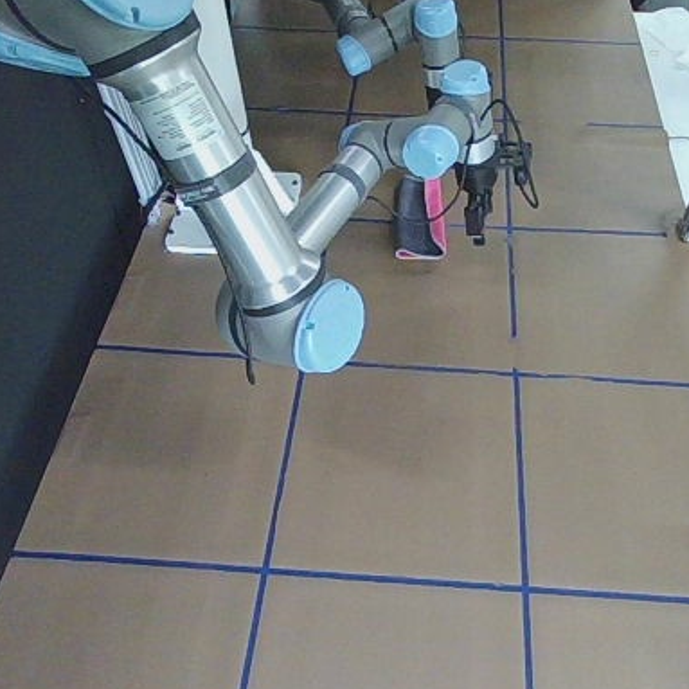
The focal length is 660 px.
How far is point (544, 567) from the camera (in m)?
1.027
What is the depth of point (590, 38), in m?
1.945
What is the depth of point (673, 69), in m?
2.032
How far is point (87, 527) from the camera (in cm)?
106.1
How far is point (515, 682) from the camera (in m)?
0.932
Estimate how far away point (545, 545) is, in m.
1.048
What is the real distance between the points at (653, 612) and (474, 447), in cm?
37.5
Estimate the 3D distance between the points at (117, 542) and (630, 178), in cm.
134.4
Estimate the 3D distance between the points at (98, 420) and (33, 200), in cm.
39.9
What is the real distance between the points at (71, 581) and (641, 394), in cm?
100.7
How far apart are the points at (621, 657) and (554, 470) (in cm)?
30.4
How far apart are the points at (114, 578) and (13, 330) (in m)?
0.467
